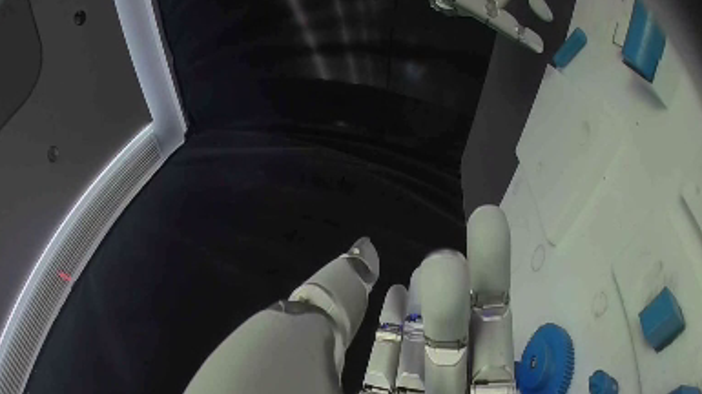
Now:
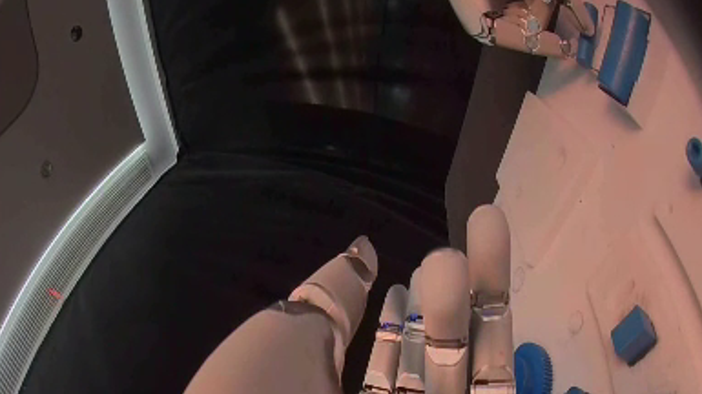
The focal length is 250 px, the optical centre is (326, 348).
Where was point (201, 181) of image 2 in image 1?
[210, 159]
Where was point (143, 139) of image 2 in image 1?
[150, 119]
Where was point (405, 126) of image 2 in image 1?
[419, 103]
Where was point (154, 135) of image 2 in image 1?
[161, 115]
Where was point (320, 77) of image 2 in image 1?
[330, 52]
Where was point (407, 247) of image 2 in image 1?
[421, 227]
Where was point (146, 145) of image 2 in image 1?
[154, 124]
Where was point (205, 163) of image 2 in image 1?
[213, 141]
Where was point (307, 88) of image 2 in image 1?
[317, 64]
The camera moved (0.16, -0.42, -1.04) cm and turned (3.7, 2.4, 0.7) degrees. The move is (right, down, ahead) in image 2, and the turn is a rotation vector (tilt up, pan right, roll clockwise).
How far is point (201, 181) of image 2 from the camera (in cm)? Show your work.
Match in image 1: (210, 159)
Lens distortion: too large to triangulate
Depth by eye ≈ 118.1 cm
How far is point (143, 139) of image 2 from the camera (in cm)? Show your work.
Match in image 1: (150, 119)
Lens distortion: too large to triangulate
Depth by eye ≈ 117.7 cm
